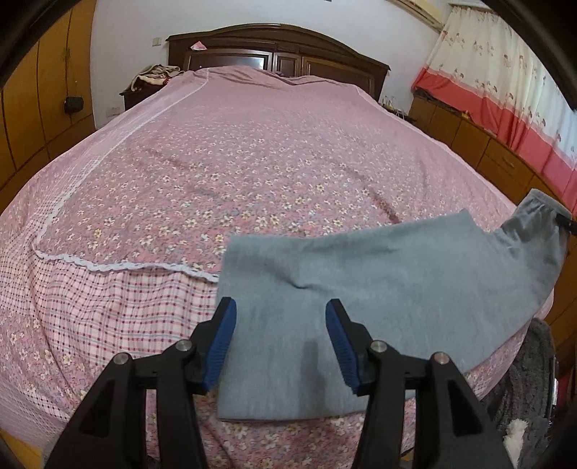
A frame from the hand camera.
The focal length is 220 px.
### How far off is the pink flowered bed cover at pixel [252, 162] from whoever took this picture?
~0.349 metres

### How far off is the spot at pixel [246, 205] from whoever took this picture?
~0.273 metres

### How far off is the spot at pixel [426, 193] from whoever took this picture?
~0.360 metres

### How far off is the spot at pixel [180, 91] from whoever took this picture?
~0.956 metres

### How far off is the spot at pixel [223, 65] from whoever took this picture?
~1.501 metres

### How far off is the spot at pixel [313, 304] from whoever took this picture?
~0.189 metres

